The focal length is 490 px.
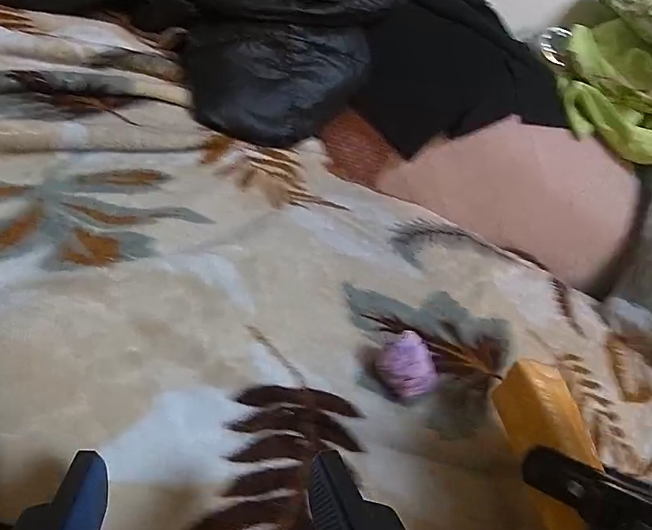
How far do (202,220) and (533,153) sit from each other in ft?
1.440

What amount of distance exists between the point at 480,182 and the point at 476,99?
0.095 meters

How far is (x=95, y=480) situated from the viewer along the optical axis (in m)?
0.095

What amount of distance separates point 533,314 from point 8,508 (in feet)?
1.417

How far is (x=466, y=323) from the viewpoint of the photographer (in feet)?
1.121

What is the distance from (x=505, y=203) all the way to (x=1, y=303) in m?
0.536

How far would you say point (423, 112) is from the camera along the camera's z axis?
0.500 metres

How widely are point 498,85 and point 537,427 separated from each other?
433mm

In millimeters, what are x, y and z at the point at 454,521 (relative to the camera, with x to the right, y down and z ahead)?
(64, 111, 194)

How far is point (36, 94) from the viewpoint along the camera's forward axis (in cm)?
30.2

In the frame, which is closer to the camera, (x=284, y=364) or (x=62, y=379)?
(x=62, y=379)

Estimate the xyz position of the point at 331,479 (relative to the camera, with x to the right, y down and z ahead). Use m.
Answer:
(0.003, 0.048, 0.102)

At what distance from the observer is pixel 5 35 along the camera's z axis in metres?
0.328

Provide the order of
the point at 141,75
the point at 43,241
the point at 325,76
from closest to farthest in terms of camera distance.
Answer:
the point at 43,241 < the point at 141,75 < the point at 325,76

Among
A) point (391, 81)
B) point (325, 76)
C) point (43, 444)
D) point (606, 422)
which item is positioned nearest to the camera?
point (43, 444)

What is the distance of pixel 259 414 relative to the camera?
0.612 ft

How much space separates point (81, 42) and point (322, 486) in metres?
0.423

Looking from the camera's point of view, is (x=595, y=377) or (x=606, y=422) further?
(x=595, y=377)

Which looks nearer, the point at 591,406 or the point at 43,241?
the point at 43,241

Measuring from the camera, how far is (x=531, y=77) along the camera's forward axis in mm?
551

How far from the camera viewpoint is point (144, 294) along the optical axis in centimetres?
17.1

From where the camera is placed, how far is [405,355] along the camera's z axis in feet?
0.780

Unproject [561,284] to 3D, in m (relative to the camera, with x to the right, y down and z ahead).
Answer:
(0.298, 0.014, 0.561)
